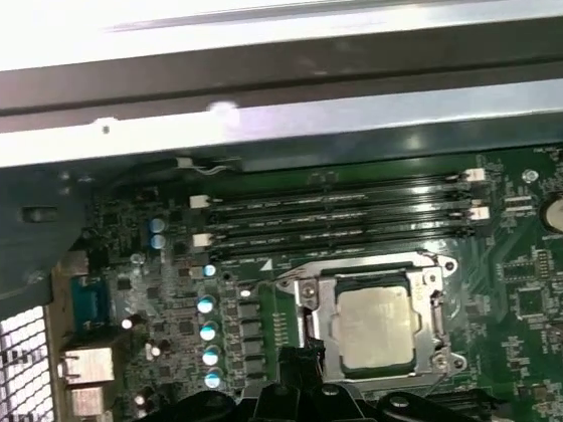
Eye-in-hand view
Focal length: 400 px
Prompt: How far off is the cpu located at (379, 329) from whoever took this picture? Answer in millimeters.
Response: I'd say 221 millimetres.

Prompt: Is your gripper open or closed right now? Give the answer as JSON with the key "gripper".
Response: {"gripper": "closed"}

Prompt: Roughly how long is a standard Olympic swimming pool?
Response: 50 metres

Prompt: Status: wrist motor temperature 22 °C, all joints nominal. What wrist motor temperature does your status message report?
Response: 22 °C

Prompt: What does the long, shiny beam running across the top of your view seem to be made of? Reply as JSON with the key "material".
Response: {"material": "metal"}

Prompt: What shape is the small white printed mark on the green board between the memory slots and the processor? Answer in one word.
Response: Triangle

